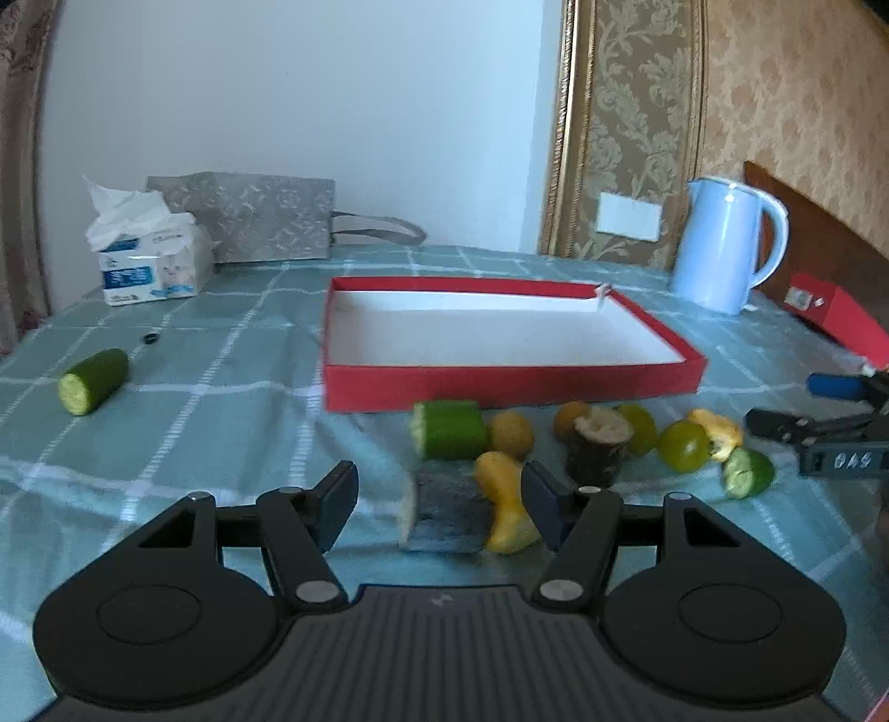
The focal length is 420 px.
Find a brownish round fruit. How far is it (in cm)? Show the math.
Position in the image: (510, 434)
Edge pixels: (488, 425), (534, 443)
Size in the image = sqrt((534 - 488)**2 + (443 - 425)**2) = 49 px
Real size ~ 2.7 cm
Depth = focal length * real size / size in the image = 420 * 2.7 / 49 = 23.1 cm
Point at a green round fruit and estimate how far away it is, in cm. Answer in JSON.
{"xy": [682, 444], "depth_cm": 21.9}
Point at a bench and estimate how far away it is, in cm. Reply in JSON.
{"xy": [223, 356], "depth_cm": 30.6}
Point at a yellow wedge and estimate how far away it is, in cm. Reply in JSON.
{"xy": [502, 502], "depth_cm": 16.9}
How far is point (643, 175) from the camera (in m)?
0.784
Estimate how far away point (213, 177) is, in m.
0.477
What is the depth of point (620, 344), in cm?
39.8
